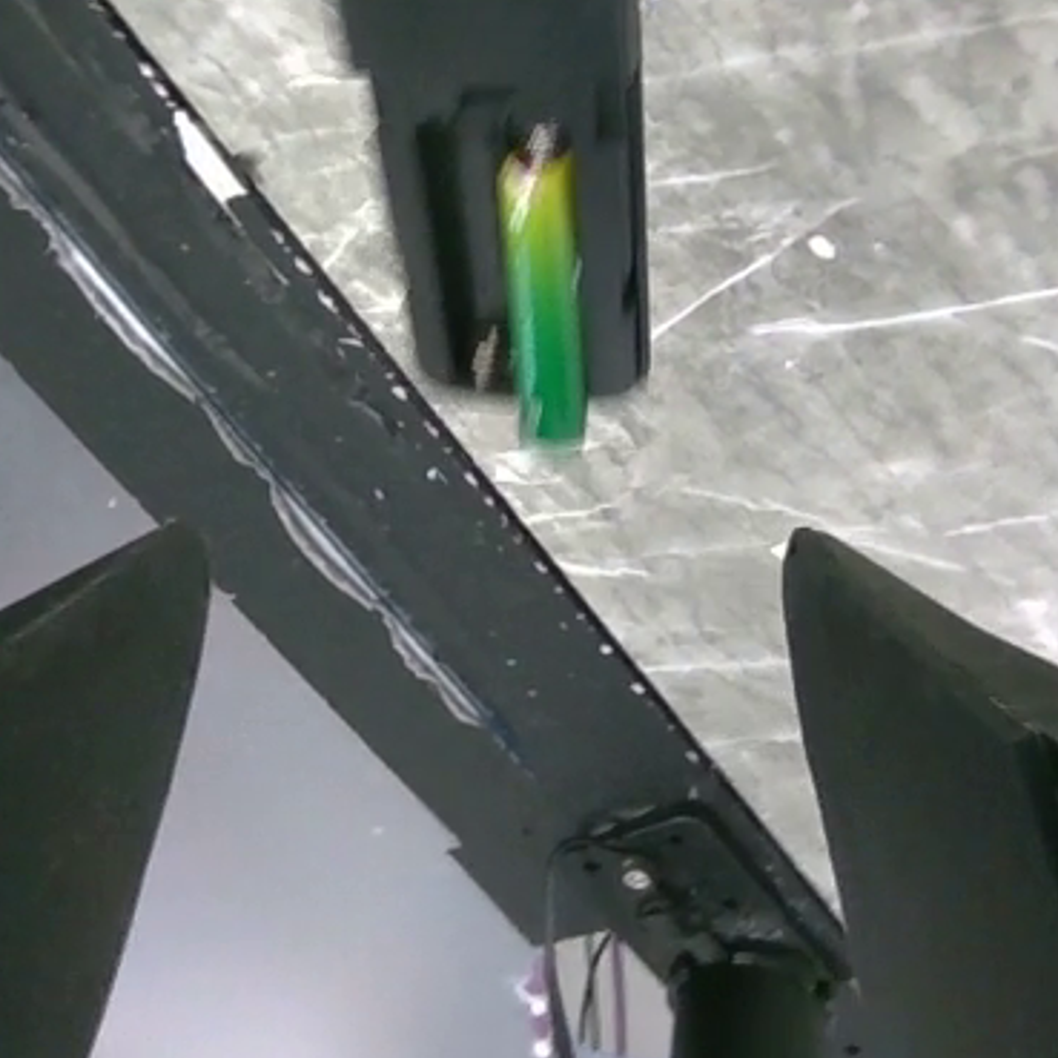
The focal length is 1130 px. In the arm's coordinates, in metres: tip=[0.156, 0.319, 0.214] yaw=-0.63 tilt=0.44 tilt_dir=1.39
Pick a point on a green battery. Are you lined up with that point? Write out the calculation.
Green battery: at (537, 173)
Going straight down, the gripper lands at: (531, 446)
Error right in the image: about 0.001 m
Error up in the image: about 0.043 m
Image right, in the arm's axes = (cos(yaw), sin(yaw)) = (cos(-0.63), sin(-0.63)) = (0.808, -0.589)
Image up, in the arm's axes = (-sin(yaw), cos(yaw)) = (0.589, 0.808)
Move = error right * image right + error up * image up = 0.001 * (0.808, -0.589) + 0.043 * (0.589, 0.808) = (0.026, 0.034) m
Target = tip + move = (0.156, 0.319) + (0.026, 0.034) = (0.182, 0.353) m
Distance to move = sqrt(0.026^2 + 0.034^2) = 0.043 m
Lined up (within 0.02 m)? 0.043 >= 0.02, so no
